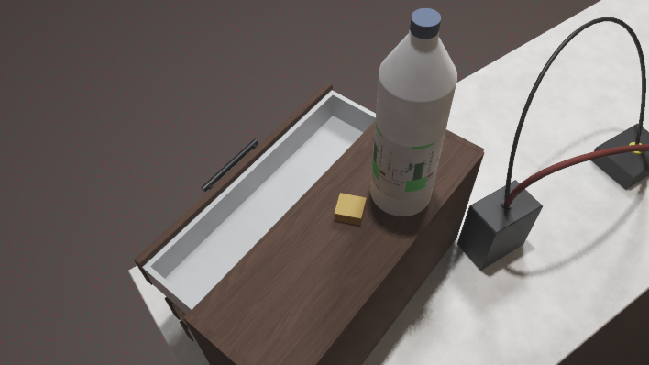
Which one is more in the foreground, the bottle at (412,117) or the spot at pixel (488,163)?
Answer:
The bottle at (412,117).
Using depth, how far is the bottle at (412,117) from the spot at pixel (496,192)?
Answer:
Around 400mm.
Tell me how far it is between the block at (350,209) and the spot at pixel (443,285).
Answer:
Around 324mm.
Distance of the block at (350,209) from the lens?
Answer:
Around 789mm.
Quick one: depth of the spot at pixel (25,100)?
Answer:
Around 2255mm.
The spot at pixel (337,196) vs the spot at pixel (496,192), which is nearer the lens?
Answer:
The spot at pixel (337,196).
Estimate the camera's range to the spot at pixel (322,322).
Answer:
Around 713mm.
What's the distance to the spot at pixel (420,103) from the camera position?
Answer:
Around 615mm.
